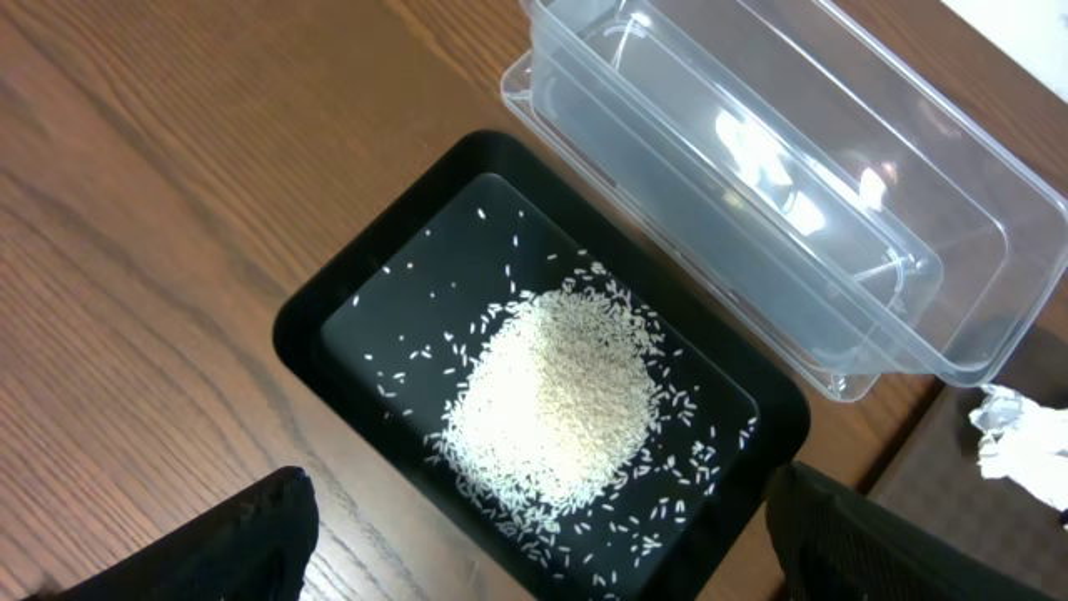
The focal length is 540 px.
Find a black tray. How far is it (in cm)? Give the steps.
Location: (424, 301)
Edge pixels: (372, 226), (729, 548)
Size in the image = sqrt((729 - 372)^2 + (548 - 226)^2) = 481 px
Real size ≈ 28.7 cm
Depth = focal length * real size / size in the image = 540 * 28.7 / 481 = 32.2 cm
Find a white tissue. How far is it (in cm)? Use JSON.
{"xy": [1025, 426], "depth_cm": 34.4}
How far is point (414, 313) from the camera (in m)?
0.338
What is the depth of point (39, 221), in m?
0.327
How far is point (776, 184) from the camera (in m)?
0.389
